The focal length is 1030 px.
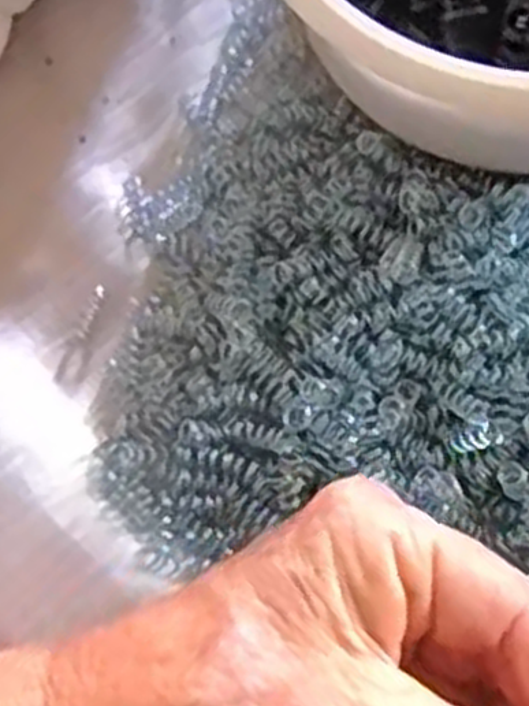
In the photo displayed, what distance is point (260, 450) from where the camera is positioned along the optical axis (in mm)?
285

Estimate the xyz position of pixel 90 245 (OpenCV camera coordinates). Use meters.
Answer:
(-0.051, -0.033, 0.316)

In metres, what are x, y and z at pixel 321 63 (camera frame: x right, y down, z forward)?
(0.018, -0.092, 0.323)

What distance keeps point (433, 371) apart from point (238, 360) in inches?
2.15

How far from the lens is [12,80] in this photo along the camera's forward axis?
0.34 metres

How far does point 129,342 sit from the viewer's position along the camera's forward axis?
12.03 inches

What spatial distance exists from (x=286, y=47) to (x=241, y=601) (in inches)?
7.31

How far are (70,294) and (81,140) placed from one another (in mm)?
51

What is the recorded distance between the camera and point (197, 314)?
295mm

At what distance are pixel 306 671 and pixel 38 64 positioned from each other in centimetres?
21.7

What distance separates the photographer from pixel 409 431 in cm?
27.8

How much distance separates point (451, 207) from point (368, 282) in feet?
0.11

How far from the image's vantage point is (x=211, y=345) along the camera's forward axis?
11.67 inches

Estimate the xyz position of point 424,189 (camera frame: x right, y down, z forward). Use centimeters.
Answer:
(4.6, -4.7, 29.3)

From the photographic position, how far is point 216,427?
0.943 ft

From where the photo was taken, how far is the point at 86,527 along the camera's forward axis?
286 millimetres

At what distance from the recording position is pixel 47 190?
12.83 inches

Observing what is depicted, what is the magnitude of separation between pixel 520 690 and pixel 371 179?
147 millimetres
